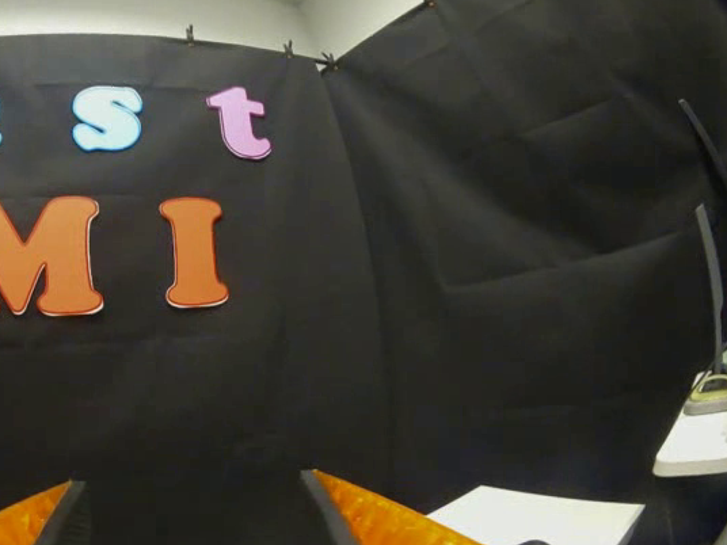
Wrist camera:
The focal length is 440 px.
In this image, which is closer: the spot at column 299, row 404 or the black cloth wall at column 422, row 247?
Answer: The spot at column 299, row 404 is nearer the lens.
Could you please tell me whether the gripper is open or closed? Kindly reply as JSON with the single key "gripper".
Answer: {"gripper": "open"}
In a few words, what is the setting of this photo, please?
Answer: Indoors, a black-draped corner
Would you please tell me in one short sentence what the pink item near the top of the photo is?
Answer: It is a cut-out of the lowercase letter t.
what's the gap in depth from the spot at column 0, row 134 to the spot at column 407, row 193
I need it in feet.
Answer: Roughly 2.3 ft farther from the camera.
